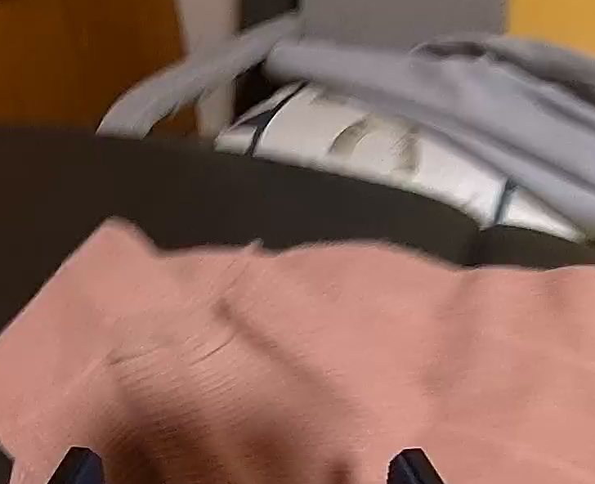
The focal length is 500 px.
Measured from the camera, the spot at (350, 230) is 32.8 cm away.
The front-to-back separation from the whole pink sweater at (531, 401) back to the grey garment at (531, 115) is 36.9 cm.
Straight-line distance, the whole pink sweater at (531, 401) to the grey garment at (531, 115): 47.2 cm.
The depth of the spot at (122, 215) is 36.5 cm.
Of the spot at (118, 38) and the spot at (303, 129), the more remote from the camera is the spot at (118, 38).
The estimated distance from the spot at (118, 38) to the spot at (350, 230) is 106.9 cm.
